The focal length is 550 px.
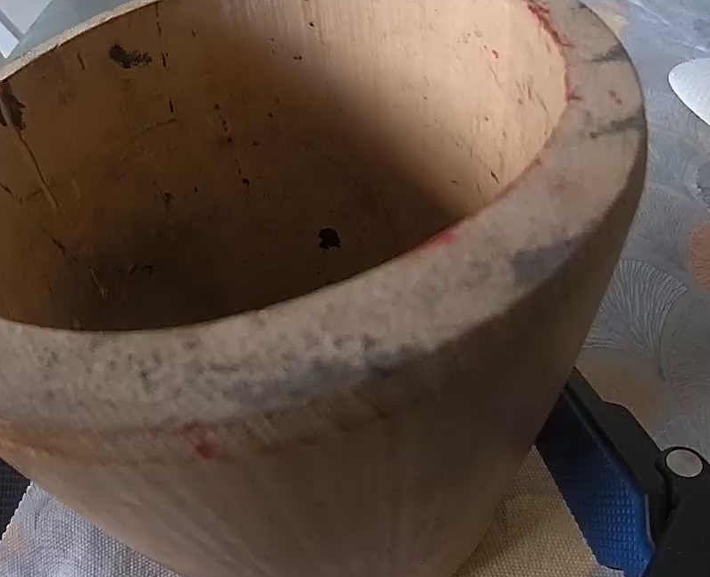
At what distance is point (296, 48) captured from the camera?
0.105m

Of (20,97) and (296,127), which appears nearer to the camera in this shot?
(20,97)

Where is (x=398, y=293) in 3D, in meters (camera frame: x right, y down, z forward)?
(0.004, 0.000, 0.046)

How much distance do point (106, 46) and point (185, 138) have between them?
0.028 metres

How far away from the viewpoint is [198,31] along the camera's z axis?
0.102 m

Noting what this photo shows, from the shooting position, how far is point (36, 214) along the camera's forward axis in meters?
0.096

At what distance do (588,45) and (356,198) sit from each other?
0.070 meters

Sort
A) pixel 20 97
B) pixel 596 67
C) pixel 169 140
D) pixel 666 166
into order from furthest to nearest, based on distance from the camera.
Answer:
pixel 666 166
pixel 169 140
pixel 20 97
pixel 596 67

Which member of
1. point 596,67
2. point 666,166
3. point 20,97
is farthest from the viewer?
point 666,166

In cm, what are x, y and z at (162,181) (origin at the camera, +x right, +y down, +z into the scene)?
(-4.4, -2.4, 11.8)

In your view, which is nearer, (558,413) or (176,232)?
(558,413)

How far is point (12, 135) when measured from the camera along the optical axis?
0.288 feet

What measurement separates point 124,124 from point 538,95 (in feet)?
0.274

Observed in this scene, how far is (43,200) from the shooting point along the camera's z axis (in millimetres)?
97

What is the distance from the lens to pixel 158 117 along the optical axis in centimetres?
11.1

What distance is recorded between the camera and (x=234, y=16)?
0.101m

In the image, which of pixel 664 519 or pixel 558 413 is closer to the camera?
pixel 664 519

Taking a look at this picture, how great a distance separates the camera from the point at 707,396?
15.4cm

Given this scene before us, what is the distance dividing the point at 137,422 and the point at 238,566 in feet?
0.148

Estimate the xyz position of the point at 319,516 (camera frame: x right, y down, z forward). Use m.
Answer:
(-0.003, 0.025, 0.057)

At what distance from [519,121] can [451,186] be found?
28 millimetres

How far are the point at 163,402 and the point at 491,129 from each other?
7.8 cm

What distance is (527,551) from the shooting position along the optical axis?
0.447 feet
